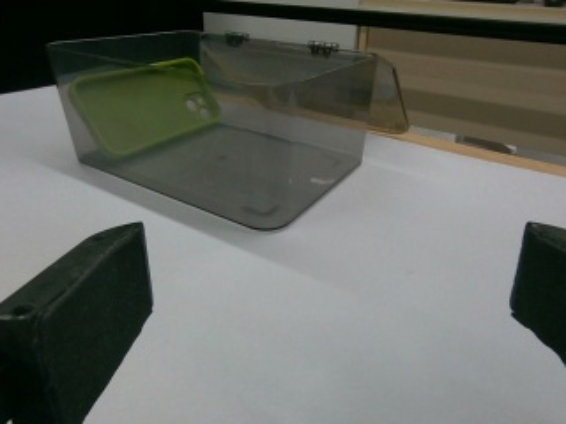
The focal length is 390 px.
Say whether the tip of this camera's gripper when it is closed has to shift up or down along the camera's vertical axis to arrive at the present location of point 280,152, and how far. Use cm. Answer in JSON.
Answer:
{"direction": "up", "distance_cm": 4.3}

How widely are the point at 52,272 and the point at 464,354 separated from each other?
176 millimetres

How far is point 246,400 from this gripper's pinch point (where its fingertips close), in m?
0.088

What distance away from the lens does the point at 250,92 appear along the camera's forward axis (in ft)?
0.708

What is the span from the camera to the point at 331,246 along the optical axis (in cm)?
25.1

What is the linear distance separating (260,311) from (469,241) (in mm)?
153

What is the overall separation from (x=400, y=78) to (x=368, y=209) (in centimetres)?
126.4

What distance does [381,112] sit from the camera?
0.439 m

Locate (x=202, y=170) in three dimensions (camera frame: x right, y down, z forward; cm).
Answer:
(-5.4, -2.8, 26.3)

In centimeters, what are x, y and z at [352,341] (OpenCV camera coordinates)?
(3.4, 6.2, 18.3)

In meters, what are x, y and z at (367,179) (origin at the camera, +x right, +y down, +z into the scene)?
(0.074, -0.029, 0.336)

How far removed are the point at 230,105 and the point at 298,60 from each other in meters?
0.176

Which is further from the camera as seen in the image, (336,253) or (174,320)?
(336,253)

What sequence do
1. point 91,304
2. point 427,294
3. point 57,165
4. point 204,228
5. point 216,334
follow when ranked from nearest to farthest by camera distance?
1. point 91,304
2. point 216,334
3. point 427,294
4. point 204,228
5. point 57,165

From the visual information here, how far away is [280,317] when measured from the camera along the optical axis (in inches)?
7.75

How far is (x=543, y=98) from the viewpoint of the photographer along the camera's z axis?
116.8 cm

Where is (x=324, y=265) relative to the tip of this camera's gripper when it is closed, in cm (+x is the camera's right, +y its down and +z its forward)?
(1.3, 2.6, 12.1)

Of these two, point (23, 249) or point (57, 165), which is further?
point (57, 165)

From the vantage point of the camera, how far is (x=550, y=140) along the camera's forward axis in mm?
1215

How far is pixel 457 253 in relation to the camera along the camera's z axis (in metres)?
0.245

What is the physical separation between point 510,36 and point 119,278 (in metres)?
1.104

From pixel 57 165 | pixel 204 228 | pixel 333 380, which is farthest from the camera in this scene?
pixel 57 165

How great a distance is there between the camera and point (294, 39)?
151.8 cm

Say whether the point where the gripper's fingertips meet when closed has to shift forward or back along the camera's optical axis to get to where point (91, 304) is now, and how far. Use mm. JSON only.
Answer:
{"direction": "back", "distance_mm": 44}

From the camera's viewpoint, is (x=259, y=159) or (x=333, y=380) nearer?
(x=333, y=380)

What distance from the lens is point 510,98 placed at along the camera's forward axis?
4.023ft

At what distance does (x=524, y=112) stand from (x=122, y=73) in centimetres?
133.2
